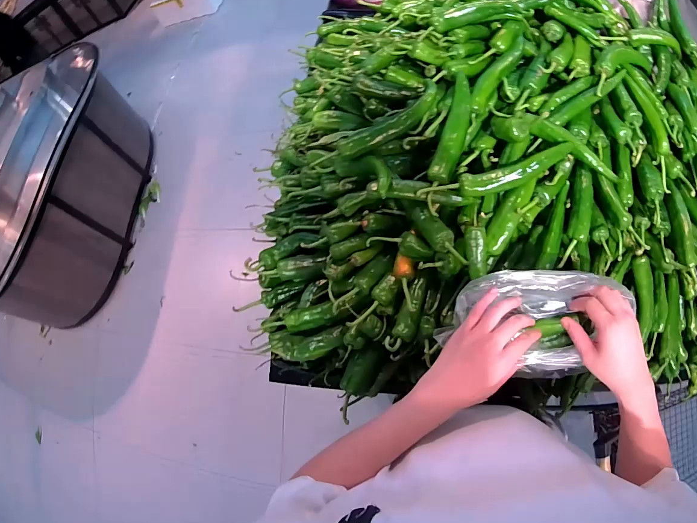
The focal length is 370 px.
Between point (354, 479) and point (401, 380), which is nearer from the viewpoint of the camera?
point (354, 479)

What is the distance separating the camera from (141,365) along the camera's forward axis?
1.596m

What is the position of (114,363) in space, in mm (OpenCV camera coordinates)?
(-1245, 531, 1625)

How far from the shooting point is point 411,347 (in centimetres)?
54.9

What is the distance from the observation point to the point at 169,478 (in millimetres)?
1457

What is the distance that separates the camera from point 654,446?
0.955ft

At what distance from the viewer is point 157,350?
1609mm

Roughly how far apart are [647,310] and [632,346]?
0.640 feet

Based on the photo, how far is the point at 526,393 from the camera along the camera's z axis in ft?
1.655

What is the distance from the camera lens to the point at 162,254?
5.931 ft

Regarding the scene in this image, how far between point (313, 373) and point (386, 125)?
42.4cm

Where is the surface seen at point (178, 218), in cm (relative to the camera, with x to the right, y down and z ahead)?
(-95.7, -24.0, 191.7)

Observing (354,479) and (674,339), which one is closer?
(354,479)

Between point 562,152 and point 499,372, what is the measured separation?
0.294m

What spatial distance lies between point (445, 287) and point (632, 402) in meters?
0.307

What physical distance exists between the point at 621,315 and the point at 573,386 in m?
0.208

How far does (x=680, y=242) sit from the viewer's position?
399 mm

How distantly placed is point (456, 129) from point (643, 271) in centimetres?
37.4

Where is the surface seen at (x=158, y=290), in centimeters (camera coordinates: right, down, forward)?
(-97.9, 14.5, 172.6)

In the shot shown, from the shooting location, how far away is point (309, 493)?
13.95 inches
